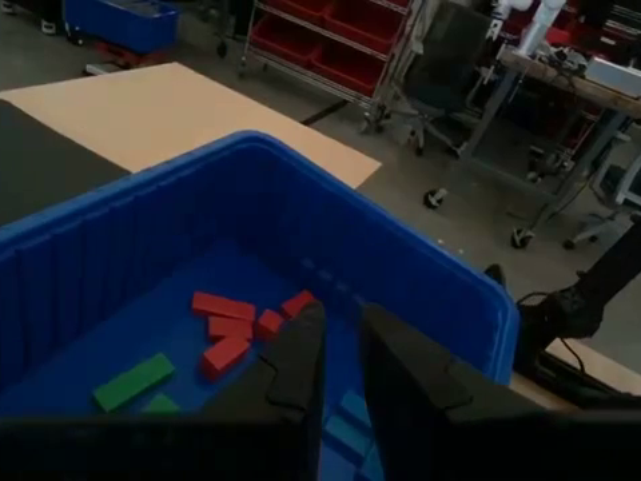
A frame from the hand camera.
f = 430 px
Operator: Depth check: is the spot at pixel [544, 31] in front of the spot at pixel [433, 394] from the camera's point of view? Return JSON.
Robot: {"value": false}
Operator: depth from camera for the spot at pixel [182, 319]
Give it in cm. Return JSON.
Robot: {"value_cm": 57.3}
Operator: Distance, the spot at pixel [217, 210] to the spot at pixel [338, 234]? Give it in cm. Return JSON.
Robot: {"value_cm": 18.0}
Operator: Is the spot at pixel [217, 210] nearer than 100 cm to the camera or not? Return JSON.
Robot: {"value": true}
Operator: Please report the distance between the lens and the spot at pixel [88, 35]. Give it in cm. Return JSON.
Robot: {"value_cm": 269.0}
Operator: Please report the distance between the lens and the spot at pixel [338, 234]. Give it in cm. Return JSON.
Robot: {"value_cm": 61.8}
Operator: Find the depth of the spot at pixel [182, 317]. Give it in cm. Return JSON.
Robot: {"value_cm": 57.7}
